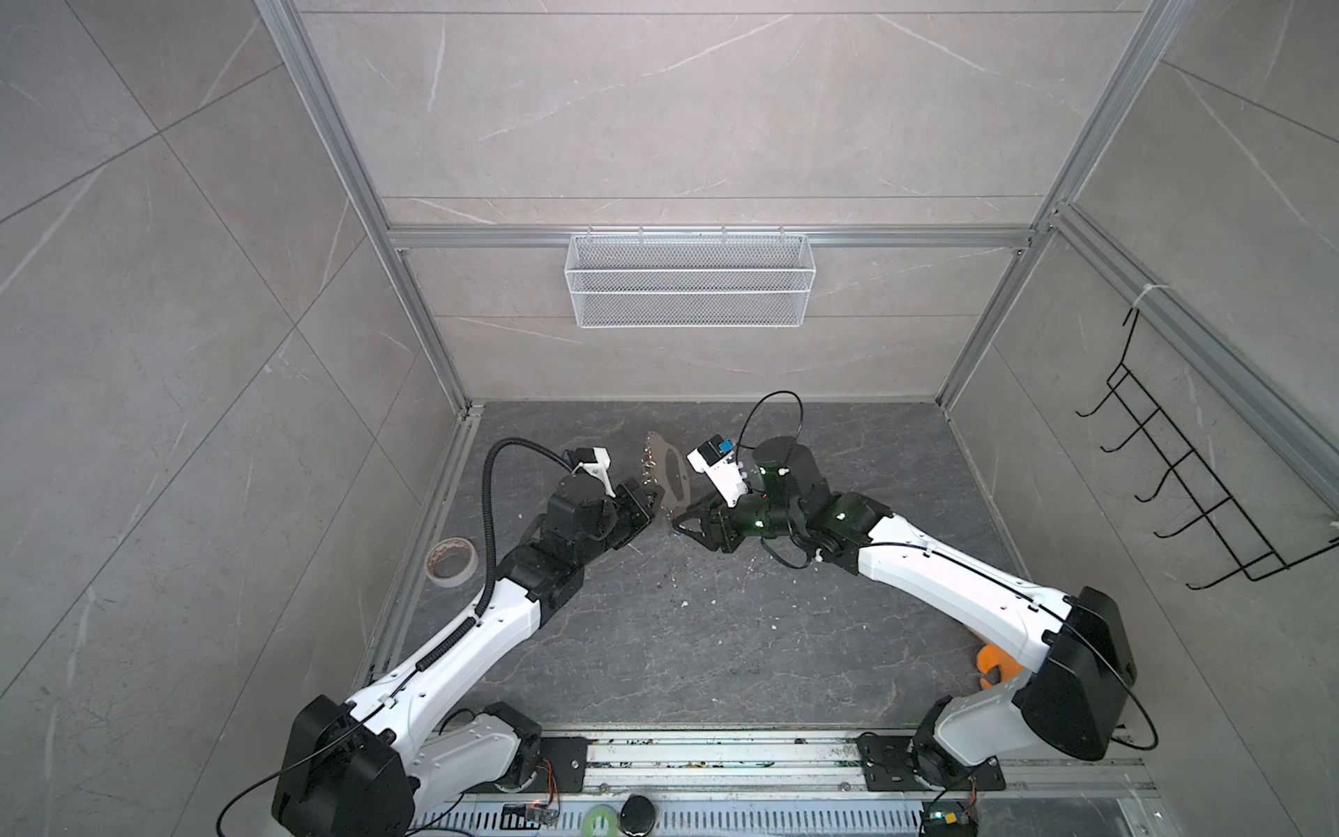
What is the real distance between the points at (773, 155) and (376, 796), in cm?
95.0
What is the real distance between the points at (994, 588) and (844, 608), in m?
0.468
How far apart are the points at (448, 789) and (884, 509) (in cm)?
55.8
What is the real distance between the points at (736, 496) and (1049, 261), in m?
0.778
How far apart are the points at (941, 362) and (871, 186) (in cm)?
48.1
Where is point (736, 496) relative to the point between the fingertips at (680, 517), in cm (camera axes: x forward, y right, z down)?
-6.9, 7.6, -3.8
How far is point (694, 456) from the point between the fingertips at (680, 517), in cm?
11.5
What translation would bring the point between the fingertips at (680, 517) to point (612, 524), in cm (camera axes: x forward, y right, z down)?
-12.5, -8.2, -0.8
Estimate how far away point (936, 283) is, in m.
1.028
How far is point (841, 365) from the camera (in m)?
1.189
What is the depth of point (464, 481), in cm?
109.1
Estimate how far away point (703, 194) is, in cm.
88.5
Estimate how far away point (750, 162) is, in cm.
84.2
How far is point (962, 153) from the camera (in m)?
0.843
